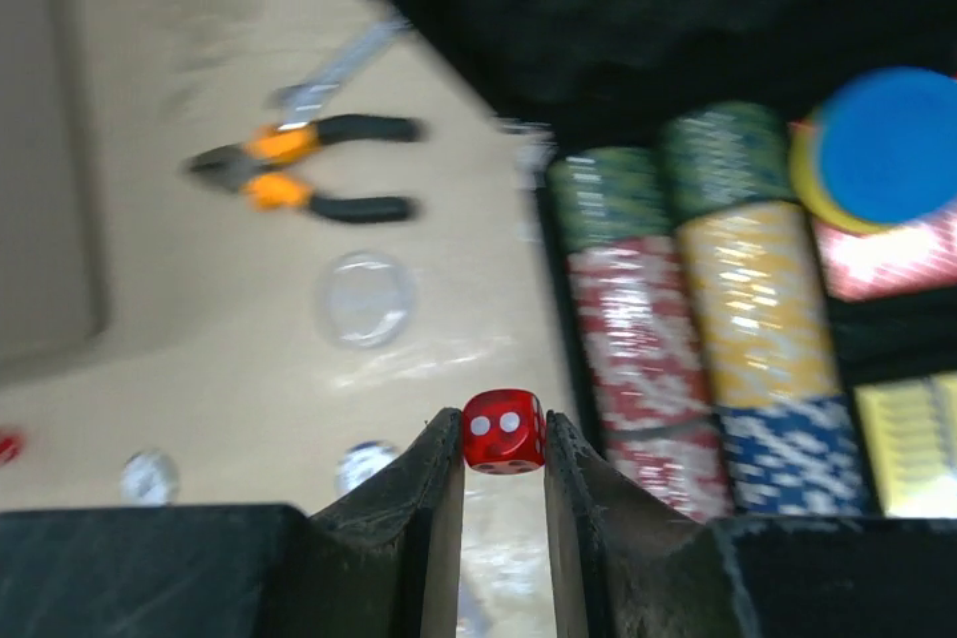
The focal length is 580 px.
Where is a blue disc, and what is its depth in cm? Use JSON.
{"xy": [904, 138], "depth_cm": 18.4}
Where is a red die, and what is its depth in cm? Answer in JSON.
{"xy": [501, 422], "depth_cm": 13.5}
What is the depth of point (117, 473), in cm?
35.5
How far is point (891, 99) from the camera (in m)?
0.184
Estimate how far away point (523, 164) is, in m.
0.267
